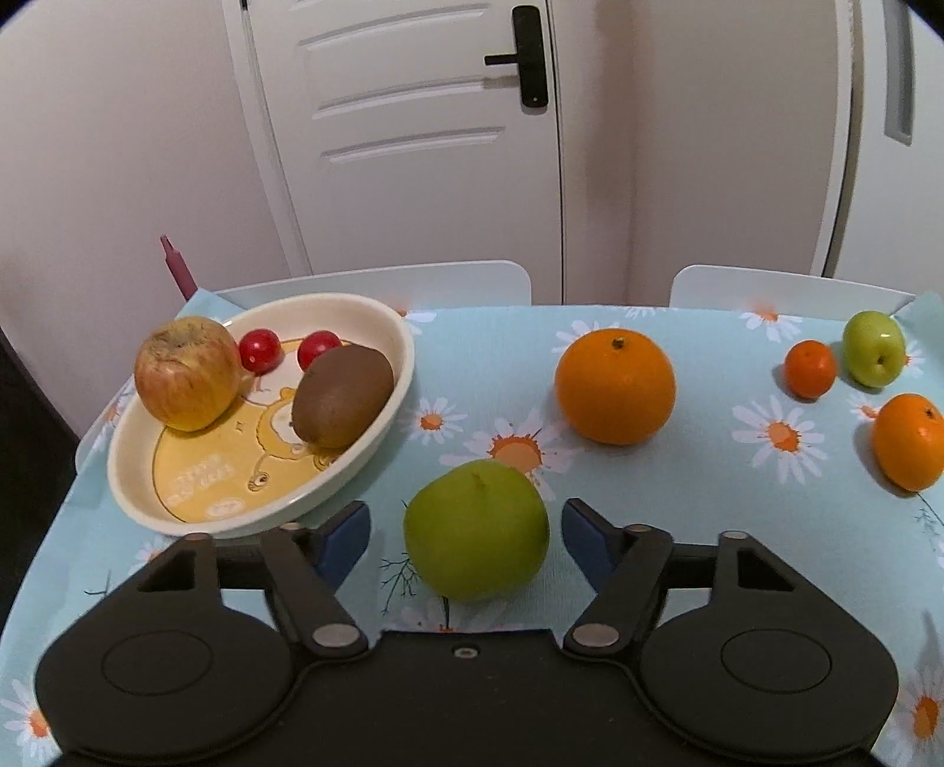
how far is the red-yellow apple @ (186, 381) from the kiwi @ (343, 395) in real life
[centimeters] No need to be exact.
10 cm.
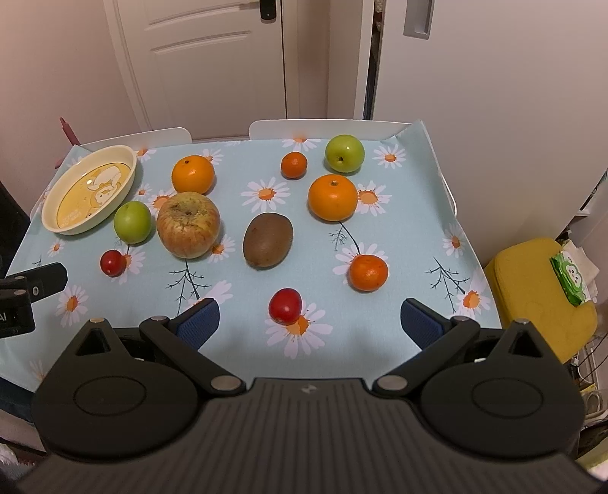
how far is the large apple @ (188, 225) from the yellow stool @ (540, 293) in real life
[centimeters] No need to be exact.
90 cm.
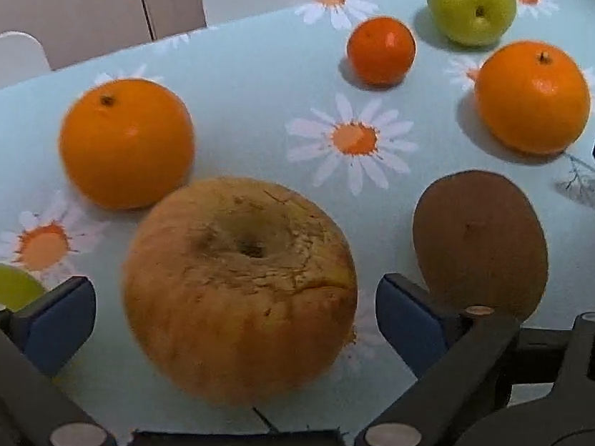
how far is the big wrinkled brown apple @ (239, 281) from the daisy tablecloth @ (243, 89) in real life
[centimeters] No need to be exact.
17 cm.
